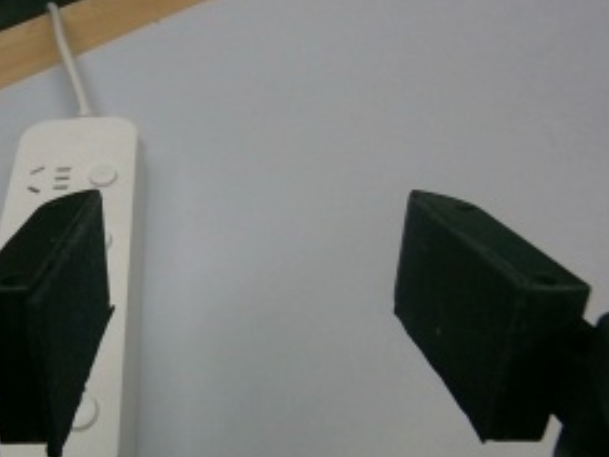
What's the depth to the point at (178,96)? Answer in a sentence. The distance between the lens and the point at (178,96) is 14.5 inches.
From the camera, how far is the point at (188,123)? Answer in a sentence. The estimated depth of the point at (188,123) from the camera is 13.9 inches.
which one closer to camera, the point at (158,353) or the point at (106,58)? Answer in a sentence. Of the point at (106,58) and the point at (158,353), the one nearer the lens is the point at (158,353).
i need the depth for the point at (363,248)
Answer in a sentence. Relative to the camera, the point at (363,248) sits at a depth of 11.9 inches.
